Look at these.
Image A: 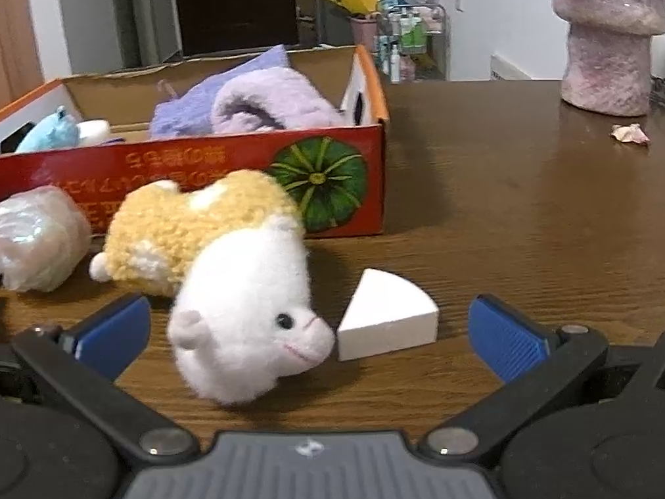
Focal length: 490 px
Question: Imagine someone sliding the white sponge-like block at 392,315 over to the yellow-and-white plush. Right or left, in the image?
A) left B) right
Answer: A

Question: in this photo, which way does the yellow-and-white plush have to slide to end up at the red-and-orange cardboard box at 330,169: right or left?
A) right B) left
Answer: A

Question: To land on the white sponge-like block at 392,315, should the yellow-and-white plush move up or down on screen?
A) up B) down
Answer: B

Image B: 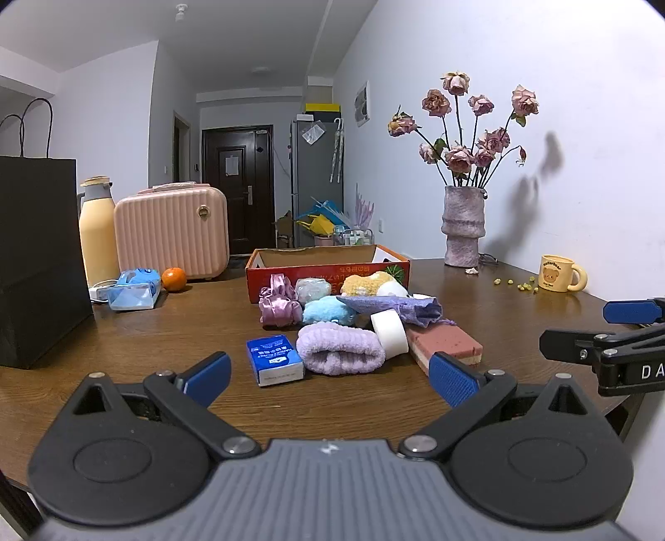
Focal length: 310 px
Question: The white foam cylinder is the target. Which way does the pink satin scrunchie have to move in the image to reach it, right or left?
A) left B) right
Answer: B

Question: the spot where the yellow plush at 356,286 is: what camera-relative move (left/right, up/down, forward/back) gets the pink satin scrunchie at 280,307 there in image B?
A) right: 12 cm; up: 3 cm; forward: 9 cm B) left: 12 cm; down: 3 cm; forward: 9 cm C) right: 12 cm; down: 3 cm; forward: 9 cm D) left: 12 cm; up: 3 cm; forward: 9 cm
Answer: A

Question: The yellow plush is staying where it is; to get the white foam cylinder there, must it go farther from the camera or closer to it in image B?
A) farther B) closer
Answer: A

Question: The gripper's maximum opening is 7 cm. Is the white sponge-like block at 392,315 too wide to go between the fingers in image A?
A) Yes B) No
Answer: B

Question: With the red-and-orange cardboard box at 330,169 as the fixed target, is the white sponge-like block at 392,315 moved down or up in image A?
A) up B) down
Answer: A

